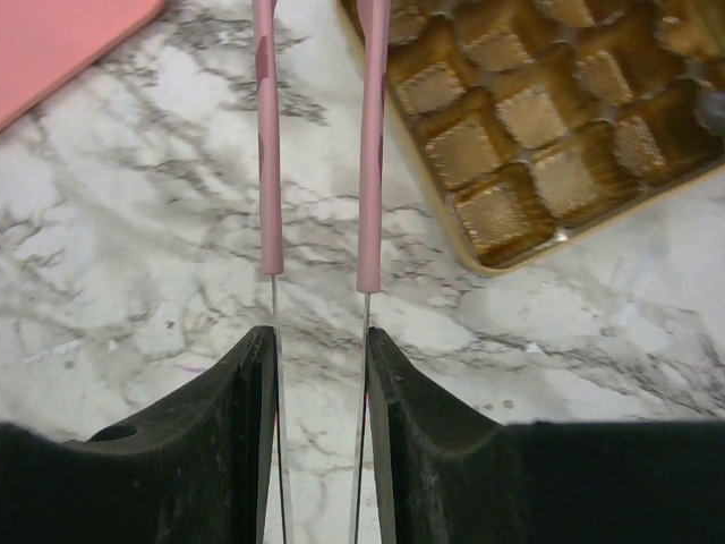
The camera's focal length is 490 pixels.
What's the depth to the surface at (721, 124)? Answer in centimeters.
Approximately 24.7 centimeters.

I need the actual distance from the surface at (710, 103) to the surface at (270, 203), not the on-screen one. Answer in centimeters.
They're about 23.5 centimeters apart.

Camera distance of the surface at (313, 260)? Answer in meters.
Its depth is about 0.316 meters.

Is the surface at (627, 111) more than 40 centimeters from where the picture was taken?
nope

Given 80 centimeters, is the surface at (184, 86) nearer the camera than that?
yep

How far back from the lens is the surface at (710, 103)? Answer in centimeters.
I'd estimate 24.9 centimeters.

